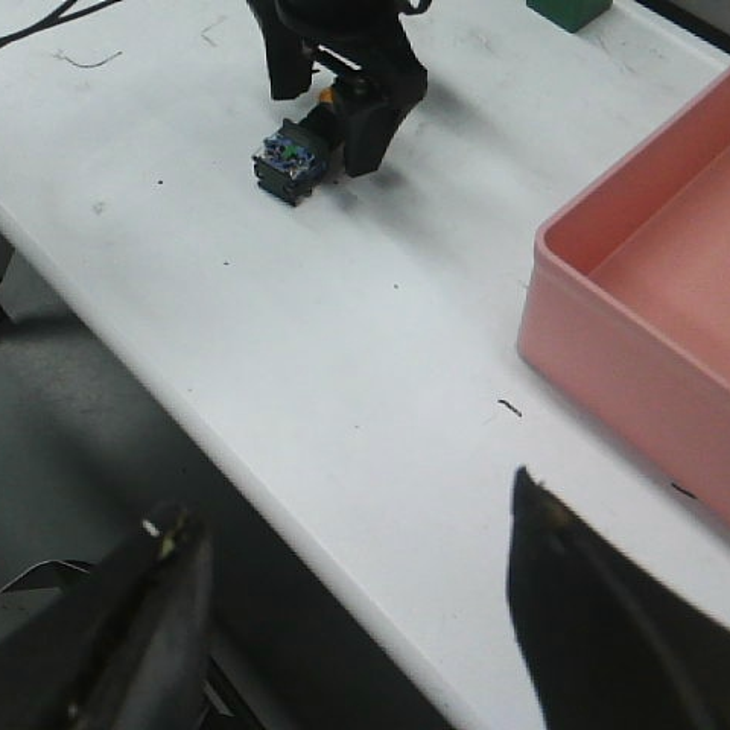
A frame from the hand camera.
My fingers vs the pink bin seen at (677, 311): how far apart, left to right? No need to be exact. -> 19 centimeters right or so.
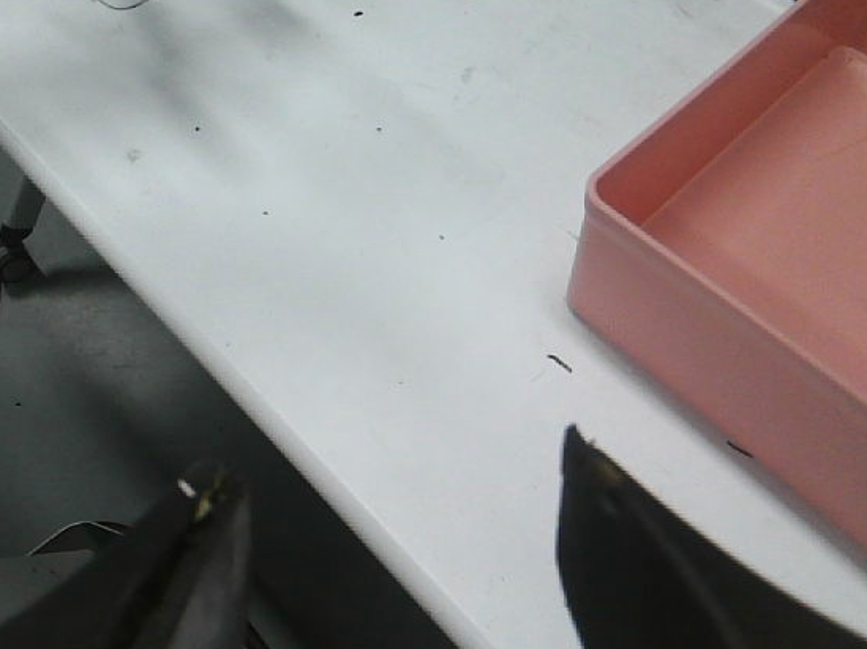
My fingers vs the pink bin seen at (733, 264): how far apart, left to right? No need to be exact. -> 19 centimeters right or so.
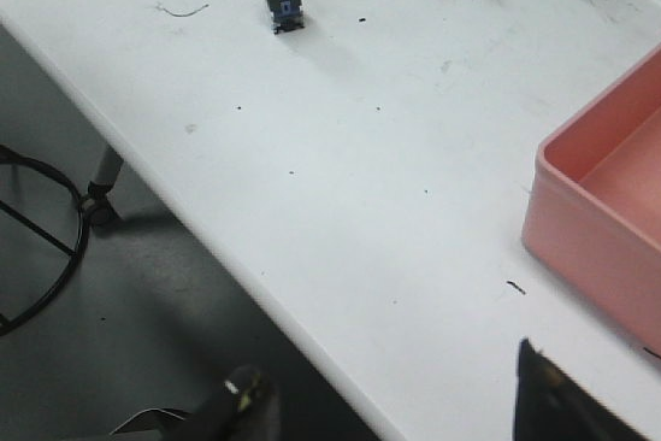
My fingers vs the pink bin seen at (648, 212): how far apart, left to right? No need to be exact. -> 19 centimeters right or so.
